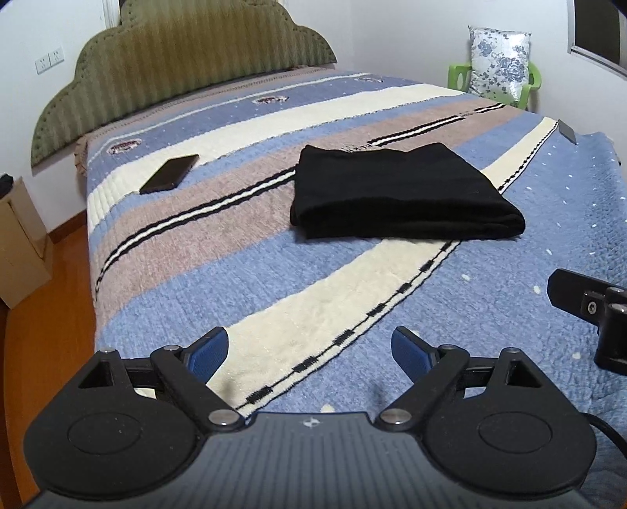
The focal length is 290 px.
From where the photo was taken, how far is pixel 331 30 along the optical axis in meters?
1.797

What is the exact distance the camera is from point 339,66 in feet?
6.640

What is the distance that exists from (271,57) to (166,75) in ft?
2.381

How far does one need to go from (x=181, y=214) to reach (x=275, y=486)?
14.82 inches

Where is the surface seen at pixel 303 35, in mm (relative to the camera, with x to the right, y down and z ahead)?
(-54, -1620, 1660)

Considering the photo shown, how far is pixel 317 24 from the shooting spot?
169.7 centimetres

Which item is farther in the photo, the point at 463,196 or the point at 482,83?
the point at 482,83

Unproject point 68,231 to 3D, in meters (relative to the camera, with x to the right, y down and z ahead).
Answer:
(-1.453, -0.177, 1.319)

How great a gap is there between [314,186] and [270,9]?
6.310 ft

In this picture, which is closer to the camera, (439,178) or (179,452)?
(179,452)

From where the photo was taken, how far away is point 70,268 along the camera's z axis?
110.3 centimetres

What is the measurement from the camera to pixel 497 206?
27.6 cm

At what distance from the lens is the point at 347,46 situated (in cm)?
196.1

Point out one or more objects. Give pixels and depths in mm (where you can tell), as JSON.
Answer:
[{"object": "green headboard", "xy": [176, 65], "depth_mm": 1284}, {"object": "striped blanket", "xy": [236, 275], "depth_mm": 265}, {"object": "black phone", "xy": [169, 174], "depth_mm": 493}, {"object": "cardboard box", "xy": [20, 243]}, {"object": "floral cushion", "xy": [499, 64], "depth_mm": 1134}]

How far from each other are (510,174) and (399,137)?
9.61 inches

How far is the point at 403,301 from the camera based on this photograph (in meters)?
0.240

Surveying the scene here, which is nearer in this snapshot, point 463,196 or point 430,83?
point 463,196

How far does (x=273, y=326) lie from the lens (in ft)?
0.718
